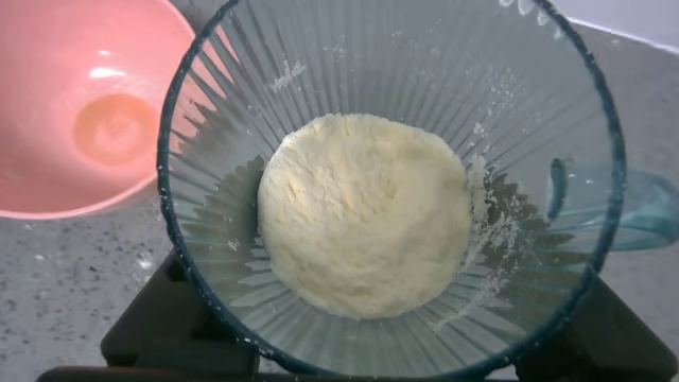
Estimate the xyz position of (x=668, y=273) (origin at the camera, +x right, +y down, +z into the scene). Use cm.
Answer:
(29.4, 7.0, 30.2)

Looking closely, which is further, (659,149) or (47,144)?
(659,149)

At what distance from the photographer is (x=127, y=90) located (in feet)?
0.82

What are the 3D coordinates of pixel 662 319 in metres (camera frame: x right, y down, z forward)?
(0.278, 0.107, 0.291)

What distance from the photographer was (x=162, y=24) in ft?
0.70

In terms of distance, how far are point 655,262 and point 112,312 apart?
0.44 meters

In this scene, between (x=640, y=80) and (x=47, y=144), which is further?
(x=640, y=80)

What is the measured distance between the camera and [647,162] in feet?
1.06

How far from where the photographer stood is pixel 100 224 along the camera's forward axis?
9.18 inches

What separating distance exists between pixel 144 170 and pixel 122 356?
204mm

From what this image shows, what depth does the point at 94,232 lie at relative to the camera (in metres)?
0.23

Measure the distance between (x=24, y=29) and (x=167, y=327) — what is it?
0.25 metres

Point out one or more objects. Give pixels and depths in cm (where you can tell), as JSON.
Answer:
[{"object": "cup", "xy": [552, 255]}, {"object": "pink bowl", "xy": [73, 106], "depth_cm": 23.9}]

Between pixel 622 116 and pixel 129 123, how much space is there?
43.7cm

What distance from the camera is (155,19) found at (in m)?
0.21

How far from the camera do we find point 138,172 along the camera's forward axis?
0.24m

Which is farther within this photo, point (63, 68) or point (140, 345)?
point (63, 68)

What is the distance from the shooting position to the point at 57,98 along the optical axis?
0.23 metres
